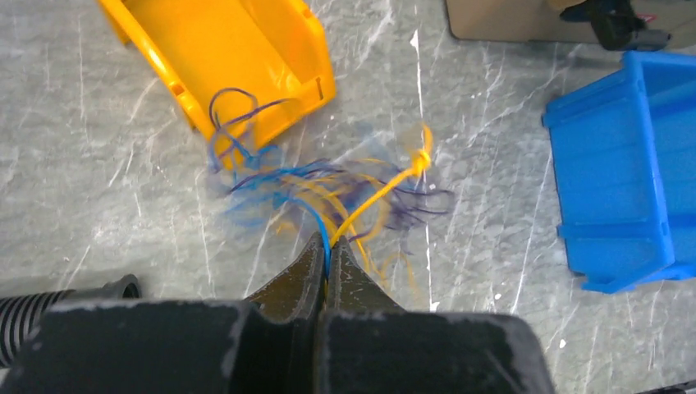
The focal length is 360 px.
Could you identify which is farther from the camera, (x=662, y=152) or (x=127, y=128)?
(x=662, y=152)

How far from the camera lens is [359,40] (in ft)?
1.215

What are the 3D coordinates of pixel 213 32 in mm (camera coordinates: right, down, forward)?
(-122, -153, 322)

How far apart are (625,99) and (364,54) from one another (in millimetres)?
260

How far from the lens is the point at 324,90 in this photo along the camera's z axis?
1.018 feet

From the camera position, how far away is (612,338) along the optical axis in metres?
0.435

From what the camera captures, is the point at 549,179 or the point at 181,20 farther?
the point at 549,179

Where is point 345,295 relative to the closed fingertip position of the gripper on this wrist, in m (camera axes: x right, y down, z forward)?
(0.006, 0.005, -0.066)

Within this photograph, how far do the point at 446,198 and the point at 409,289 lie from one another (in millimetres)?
105

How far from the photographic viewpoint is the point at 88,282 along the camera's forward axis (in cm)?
27.5

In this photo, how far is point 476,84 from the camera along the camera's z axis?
41.1cm

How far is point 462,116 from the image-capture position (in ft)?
1.313

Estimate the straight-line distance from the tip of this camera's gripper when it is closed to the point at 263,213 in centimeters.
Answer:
18.6

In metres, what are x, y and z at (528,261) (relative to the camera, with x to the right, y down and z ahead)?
(0.209, 0.072, 0.407)

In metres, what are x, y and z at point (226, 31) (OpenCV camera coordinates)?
(-0.112, -0.155, 0.325)

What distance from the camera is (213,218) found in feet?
1.011

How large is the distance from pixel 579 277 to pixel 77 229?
523mm

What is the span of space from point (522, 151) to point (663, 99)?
0.188 m

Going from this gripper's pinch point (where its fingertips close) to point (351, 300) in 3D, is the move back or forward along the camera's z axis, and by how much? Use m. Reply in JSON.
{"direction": "back", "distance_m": 0.068}

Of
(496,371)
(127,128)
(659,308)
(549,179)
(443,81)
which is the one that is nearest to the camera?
(496,371)

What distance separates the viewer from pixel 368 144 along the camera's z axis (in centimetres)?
36.1

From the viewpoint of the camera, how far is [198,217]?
11.99 inches

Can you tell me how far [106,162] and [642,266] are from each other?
49.3 centimetres

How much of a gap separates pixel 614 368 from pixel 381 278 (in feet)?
1.087

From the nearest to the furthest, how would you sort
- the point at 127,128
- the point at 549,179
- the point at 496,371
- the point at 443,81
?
1. the point at 496,371
2. the point at 127,128
3. the point at 443,81
4. the point at 549,179

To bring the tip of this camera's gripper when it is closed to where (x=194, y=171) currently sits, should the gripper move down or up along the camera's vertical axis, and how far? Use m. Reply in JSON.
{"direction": "up", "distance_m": 0.041}
